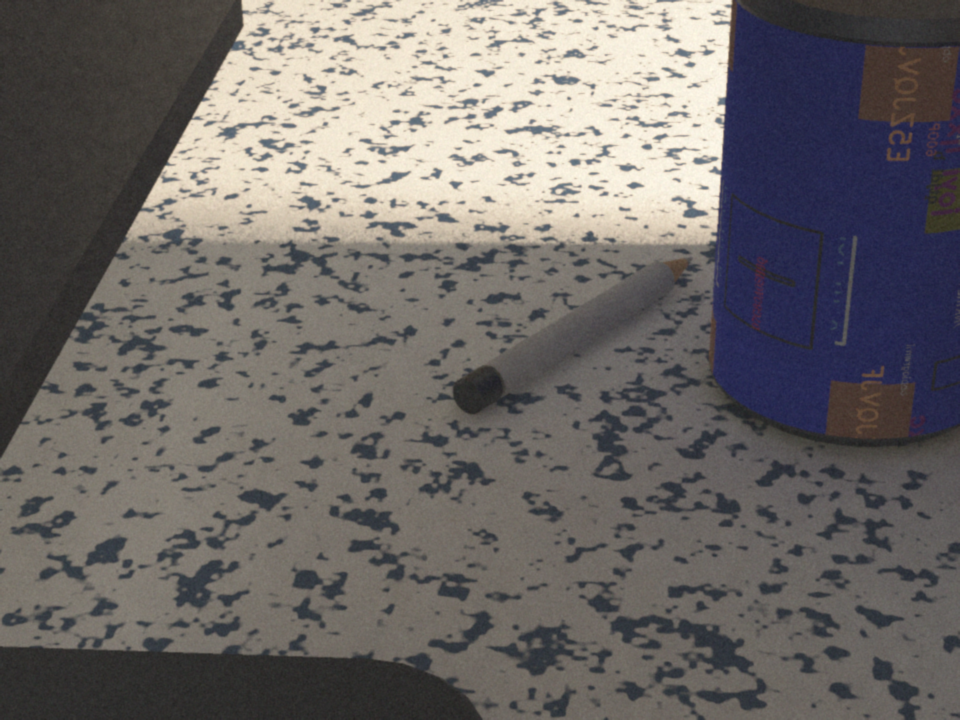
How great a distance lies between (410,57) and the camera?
0.689 metres

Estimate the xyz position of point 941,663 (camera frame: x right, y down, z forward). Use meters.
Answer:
(0.095, 0.063, 0.361)

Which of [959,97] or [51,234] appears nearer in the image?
[51,234]

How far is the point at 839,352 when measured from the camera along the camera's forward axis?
418 mm

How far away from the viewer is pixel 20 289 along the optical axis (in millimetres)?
299

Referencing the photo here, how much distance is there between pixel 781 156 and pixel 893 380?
6.2cm

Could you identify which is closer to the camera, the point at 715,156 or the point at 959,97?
the point at 959,97

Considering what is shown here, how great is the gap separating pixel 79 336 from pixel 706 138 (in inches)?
9.42

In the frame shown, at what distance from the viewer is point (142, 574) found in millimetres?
390

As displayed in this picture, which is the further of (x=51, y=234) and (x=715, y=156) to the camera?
(x=715, y=156)

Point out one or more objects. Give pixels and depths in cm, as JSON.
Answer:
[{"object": "pen", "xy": [565, 336], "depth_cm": 46.9}]

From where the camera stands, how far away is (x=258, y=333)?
1.605 ft

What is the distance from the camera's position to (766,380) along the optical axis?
433 mm

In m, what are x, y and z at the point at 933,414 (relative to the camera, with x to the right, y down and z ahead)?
(0.111, 0.013, 0.428)

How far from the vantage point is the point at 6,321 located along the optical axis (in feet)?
0.957

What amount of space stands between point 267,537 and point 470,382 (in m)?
0.072

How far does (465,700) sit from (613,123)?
0.329 m

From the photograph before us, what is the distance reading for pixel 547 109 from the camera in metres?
0.638
